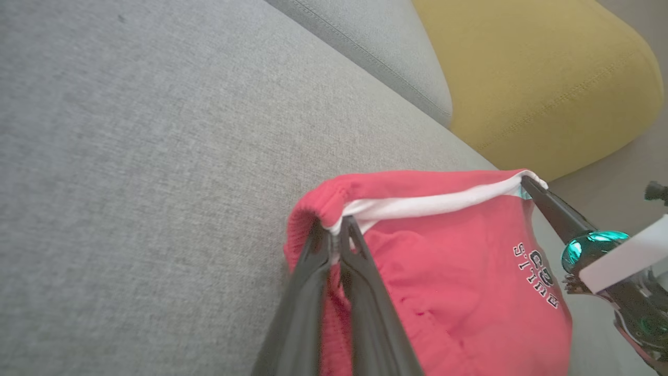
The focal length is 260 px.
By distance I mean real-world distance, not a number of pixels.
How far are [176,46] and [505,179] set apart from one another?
0.295 meters

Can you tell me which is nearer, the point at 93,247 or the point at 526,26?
the point at 93,247

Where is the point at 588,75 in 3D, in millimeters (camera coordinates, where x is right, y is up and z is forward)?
(480, 233, 453)

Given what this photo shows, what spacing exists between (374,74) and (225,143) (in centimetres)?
42.2

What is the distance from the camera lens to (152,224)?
0.095 meters

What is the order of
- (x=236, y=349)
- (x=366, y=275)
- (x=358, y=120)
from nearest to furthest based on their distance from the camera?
(x=366, y=275) → (x=236, y=349) → (x=358, y=120)

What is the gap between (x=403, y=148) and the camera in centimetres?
23.7

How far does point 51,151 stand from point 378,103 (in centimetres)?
24.3

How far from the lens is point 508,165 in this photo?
61.3 cm

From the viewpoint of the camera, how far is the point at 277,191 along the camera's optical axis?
13.3 cm

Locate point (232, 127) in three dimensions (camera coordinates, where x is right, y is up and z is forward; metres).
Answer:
(-0.054, 0.039, 0.135)

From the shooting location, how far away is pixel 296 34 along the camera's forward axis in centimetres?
23.3

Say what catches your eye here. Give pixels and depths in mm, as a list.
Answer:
- yellow cushion [538, 72]: 514 mm

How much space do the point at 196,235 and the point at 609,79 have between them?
2.311 ft

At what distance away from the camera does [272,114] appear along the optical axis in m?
0.157

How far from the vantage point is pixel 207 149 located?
0.398 ft

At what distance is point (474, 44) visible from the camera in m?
0.677

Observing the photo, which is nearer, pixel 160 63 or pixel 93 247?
pixel 93 247
